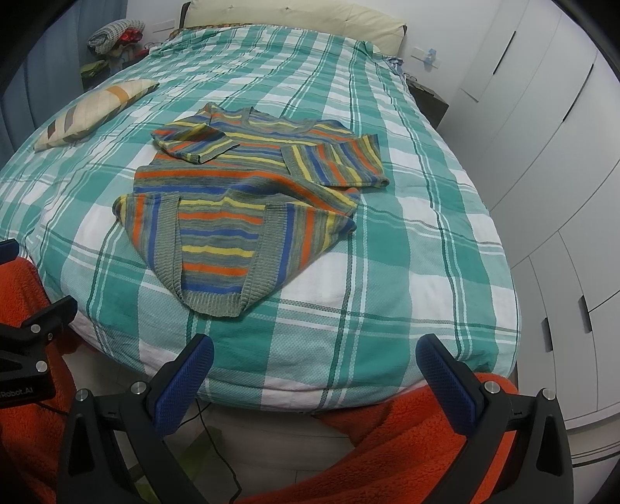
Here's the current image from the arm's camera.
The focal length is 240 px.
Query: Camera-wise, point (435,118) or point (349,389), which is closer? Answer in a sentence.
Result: Point (349,389) is nearer the lens.
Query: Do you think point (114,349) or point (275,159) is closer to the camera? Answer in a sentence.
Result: Pretty sure it's point (114,349).
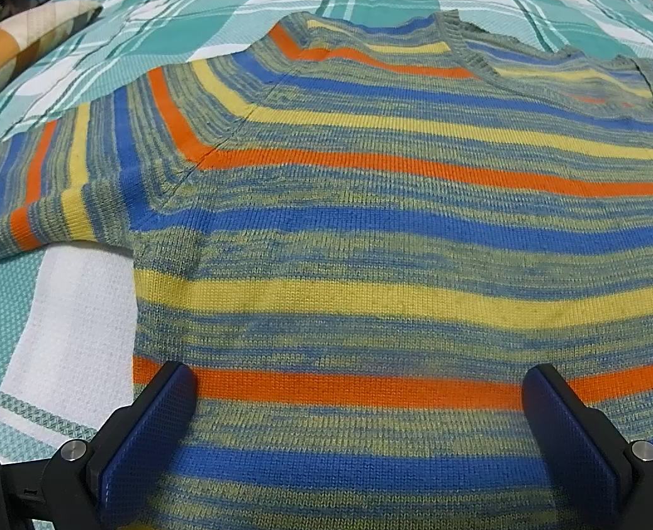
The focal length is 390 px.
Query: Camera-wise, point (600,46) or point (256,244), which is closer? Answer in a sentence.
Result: Point (256,244) is nearer the lens.
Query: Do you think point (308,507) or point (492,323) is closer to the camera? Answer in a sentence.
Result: Pretty sure it's point (308,507).
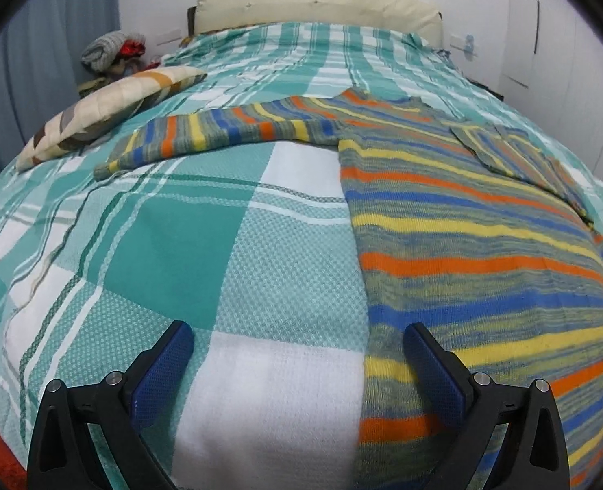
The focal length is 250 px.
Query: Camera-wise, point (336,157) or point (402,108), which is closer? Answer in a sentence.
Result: Point (336,157) is nearer the lens.
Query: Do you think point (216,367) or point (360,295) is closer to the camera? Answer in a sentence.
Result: Pretty sure it's point (216,367).
